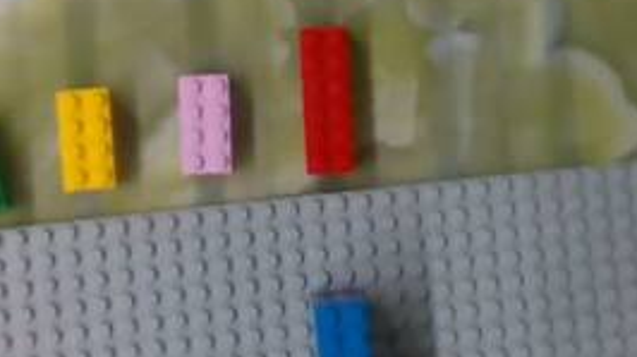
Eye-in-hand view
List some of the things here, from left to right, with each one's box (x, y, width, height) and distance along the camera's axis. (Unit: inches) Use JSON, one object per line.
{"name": "yellow lego brick", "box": [57, 89, 60, 103], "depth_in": 13.4}
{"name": "pink lego brick", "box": [177, 74, 58, 101], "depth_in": 13.6}
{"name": "red lego brick", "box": [299, 26, 58, 149], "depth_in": 13.6}

